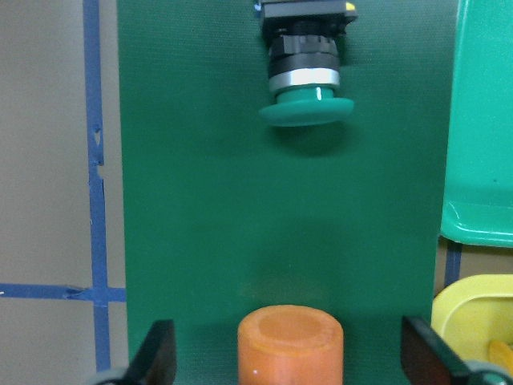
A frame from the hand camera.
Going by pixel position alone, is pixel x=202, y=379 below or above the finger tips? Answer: Below
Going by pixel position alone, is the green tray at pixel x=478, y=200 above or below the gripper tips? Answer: Above
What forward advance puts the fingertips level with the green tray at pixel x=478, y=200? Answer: 8.5 cm
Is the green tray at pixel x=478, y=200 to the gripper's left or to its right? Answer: Right
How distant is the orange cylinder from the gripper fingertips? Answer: 1.7 cm
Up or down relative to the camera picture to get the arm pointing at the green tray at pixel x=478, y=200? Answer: Up
